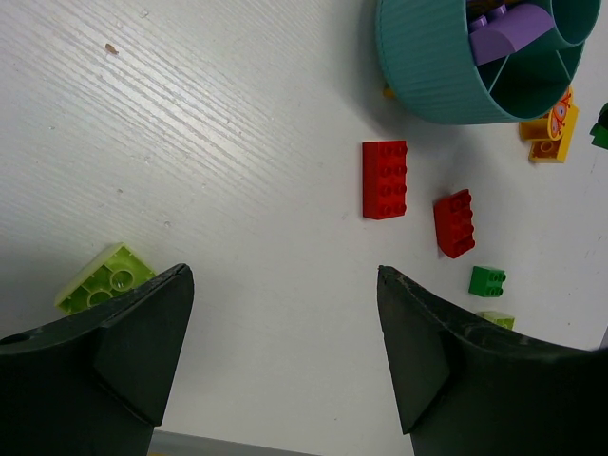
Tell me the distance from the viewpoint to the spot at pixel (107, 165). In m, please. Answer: about 0.216 m
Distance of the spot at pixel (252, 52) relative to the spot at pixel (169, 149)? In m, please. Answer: about 0.086 m
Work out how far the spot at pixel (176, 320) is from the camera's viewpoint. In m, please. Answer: about 0.130 m
